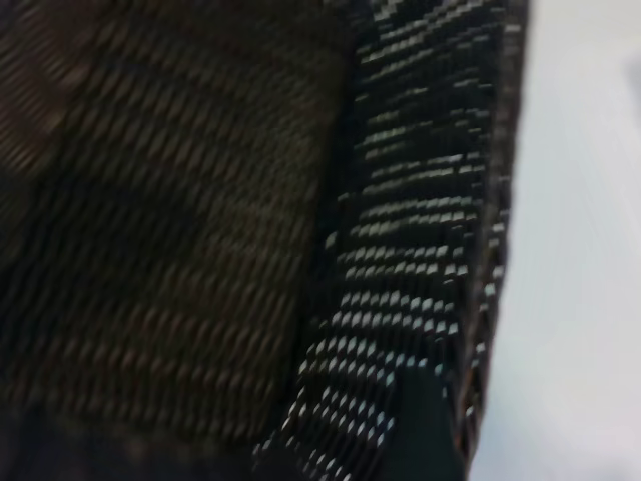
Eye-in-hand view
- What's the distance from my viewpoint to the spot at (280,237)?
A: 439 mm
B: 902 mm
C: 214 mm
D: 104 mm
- C
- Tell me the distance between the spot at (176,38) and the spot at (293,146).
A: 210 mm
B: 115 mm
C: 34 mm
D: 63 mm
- D
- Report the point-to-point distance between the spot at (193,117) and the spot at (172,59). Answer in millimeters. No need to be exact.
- 24 mm
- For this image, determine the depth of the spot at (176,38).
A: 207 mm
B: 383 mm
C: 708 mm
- A
